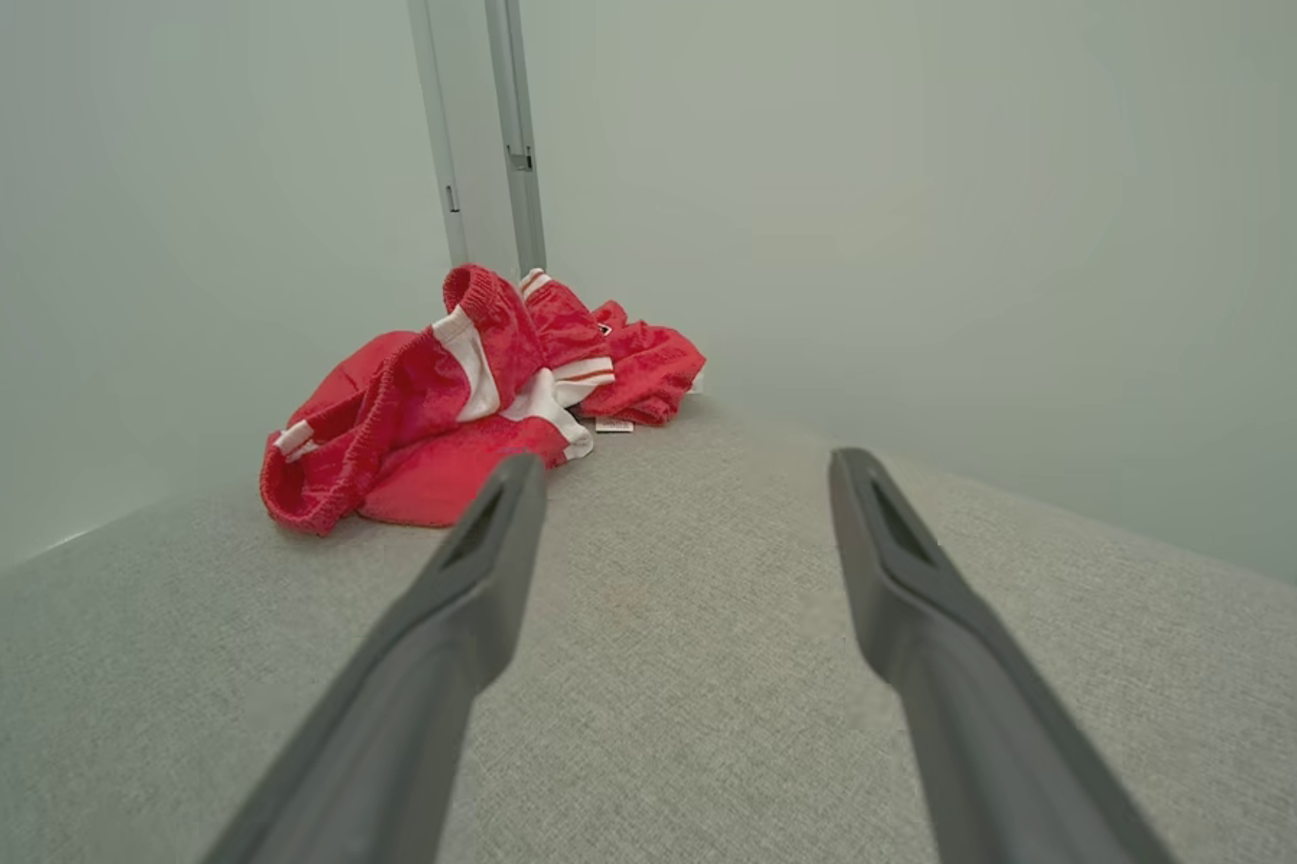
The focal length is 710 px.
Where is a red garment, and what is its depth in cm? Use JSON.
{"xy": [452, 394], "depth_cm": 40.2}
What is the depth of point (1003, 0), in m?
0.567
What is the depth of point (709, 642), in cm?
29.9
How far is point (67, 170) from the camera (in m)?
0.664
